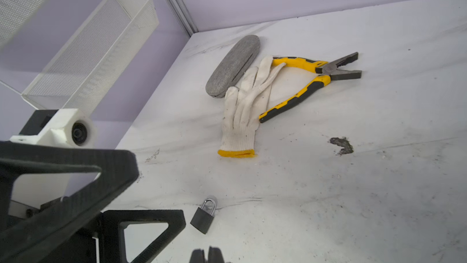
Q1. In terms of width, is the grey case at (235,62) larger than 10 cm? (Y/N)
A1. N

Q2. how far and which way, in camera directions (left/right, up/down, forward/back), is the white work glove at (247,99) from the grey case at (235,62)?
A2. 1.4 cm right, 8.4 cm down and 5.0 cm back

